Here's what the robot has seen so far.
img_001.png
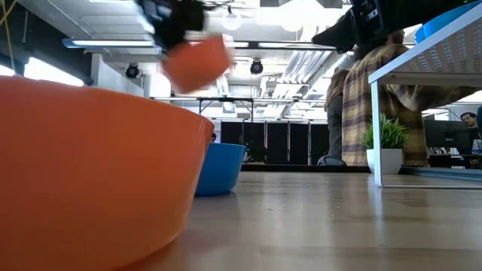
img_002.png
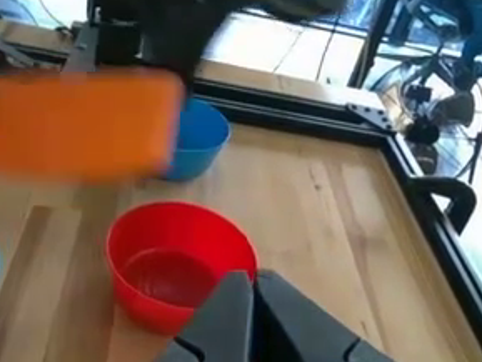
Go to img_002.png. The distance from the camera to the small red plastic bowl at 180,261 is 47.1 cm.
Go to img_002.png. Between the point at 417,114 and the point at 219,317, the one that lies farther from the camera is the point at 417,114.
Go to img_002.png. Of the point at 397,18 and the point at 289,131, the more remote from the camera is the point at 397,18.
